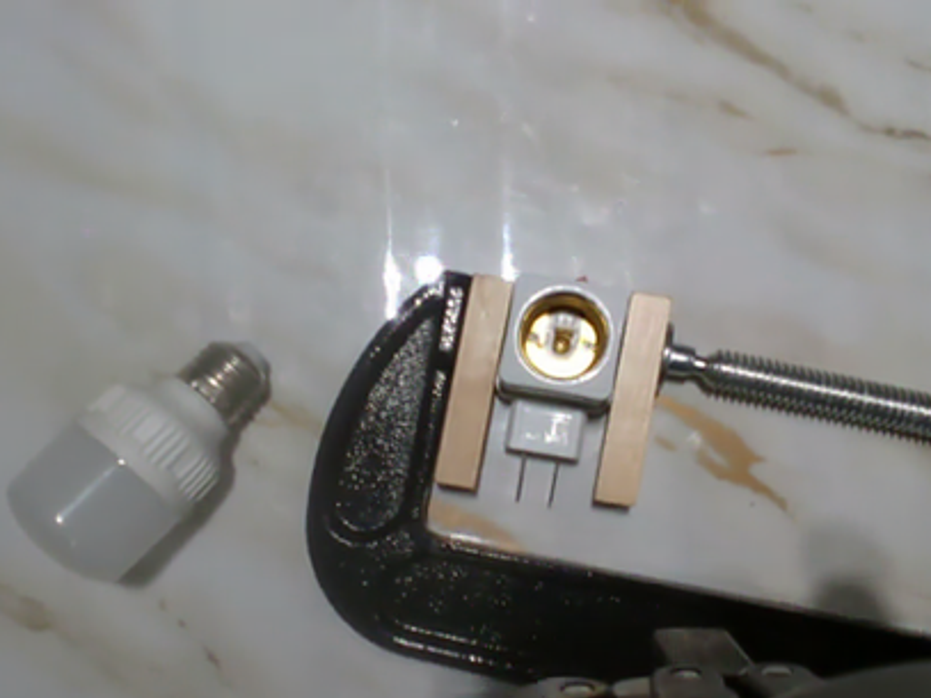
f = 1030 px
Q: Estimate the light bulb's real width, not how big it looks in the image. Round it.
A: 5 centimetres
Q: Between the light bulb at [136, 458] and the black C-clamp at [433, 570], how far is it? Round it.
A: 11 centimetres
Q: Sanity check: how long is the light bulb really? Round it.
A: 10 centimetres
